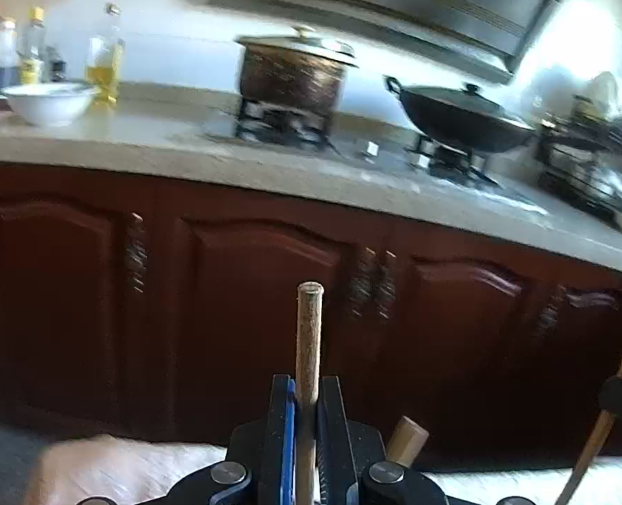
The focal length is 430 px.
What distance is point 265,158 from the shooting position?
25.87 inches

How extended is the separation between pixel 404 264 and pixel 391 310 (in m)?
0.095

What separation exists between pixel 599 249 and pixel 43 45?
139.4 cm

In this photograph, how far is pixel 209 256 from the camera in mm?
717

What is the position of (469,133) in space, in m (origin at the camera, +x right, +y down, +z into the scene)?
(0.338, -0.258, 0.858)

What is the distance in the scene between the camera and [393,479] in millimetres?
74

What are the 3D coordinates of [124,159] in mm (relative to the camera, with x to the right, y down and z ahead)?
(-284, -148, 611)

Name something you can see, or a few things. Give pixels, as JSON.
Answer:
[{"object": "pale chopstick", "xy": [308, 348]}]

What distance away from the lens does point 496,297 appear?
0.808 m

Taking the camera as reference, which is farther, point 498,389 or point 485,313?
point 498,389

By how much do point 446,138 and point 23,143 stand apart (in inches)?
32.60

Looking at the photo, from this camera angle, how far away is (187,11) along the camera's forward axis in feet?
3.312

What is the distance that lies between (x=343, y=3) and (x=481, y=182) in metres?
0.587

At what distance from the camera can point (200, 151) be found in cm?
62.3

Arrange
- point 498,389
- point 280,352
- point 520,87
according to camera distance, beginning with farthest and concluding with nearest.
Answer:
point 520,87 → point 498,389 → point 280,352

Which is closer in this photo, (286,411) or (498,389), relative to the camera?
(286,411)

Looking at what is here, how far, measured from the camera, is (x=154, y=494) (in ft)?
1.185

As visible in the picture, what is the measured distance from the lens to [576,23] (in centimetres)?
106.0
